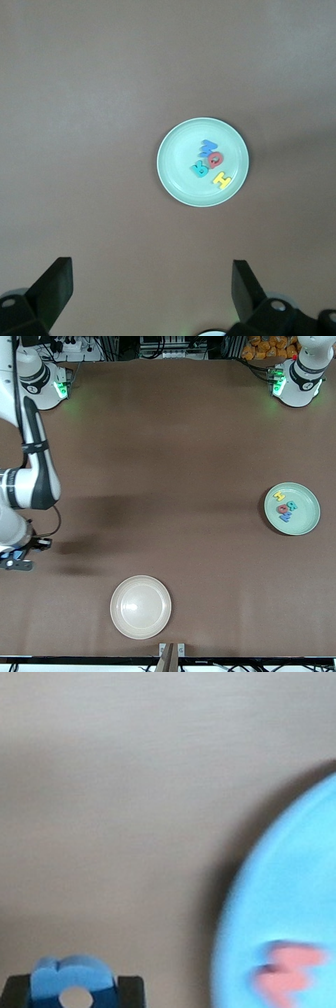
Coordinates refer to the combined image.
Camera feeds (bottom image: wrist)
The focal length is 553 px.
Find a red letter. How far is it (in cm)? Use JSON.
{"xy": [285, 974], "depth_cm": 25.7}
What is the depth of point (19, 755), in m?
0.241
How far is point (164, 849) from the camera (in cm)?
25.3
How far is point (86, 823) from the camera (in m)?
0.248
